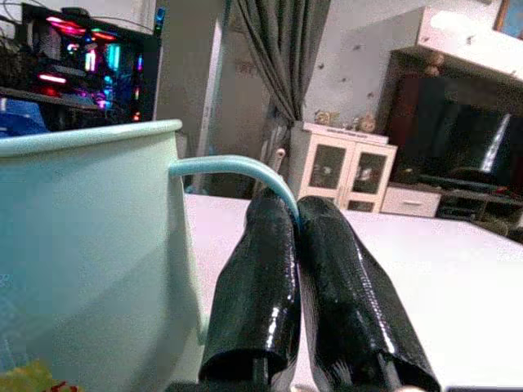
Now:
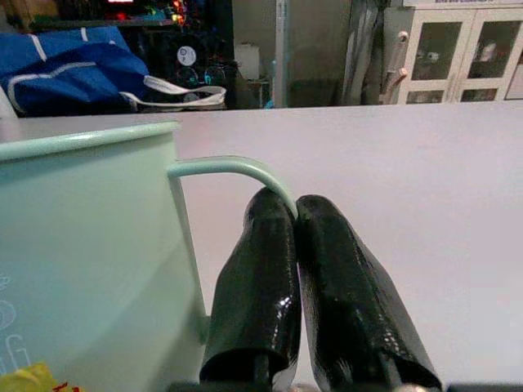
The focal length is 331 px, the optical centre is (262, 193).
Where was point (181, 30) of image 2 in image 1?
[104, 114]
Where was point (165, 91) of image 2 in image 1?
hidden
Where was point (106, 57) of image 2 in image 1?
[19, 126]
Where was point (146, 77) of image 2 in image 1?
hidden
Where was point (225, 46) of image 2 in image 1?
hidden
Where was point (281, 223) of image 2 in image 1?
on the gripper
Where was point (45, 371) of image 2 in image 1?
moved
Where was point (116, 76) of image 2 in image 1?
hidden
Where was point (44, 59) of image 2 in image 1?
out of view
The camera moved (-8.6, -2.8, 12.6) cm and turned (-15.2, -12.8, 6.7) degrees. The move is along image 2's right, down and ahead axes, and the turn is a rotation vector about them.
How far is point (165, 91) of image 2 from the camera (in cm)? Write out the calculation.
Same point in image 1: hidden, so can't triangulate
Estimated depth ≈ 64.1 cm
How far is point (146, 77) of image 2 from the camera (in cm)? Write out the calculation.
Same point in image 1: hidden, so can't triangulate
Estimated depth ≈ 63.1 cm
